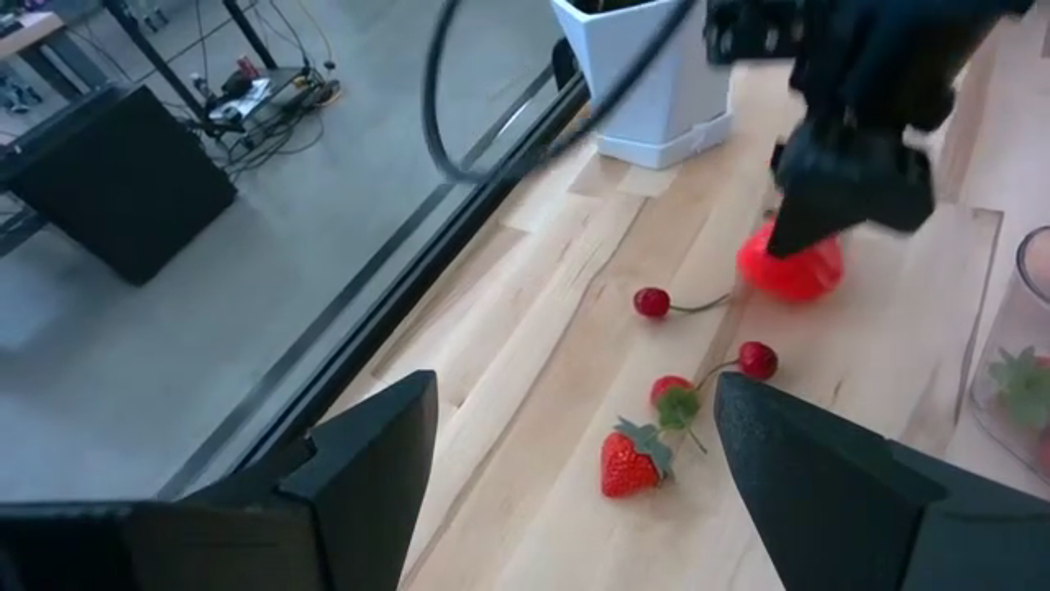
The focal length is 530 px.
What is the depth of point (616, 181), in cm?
47.1
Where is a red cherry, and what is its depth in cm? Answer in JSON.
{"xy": [757, 360], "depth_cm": 30.8}
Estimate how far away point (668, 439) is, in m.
0.312
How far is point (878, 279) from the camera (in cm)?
33.9
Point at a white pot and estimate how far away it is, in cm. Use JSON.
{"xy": [668, 122], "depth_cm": 43.1}
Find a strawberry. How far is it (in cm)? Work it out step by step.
Position in the image: (635, 453)
Opposite edges: (601, 458), (670, 458)
Size in the image = 670 − 601 = 69 px
Real size ≈ 3.7 cm
Distance = focal length × real size ÷ size in the image = 530 × 3.7 ÷ 69 = 28.4 cm
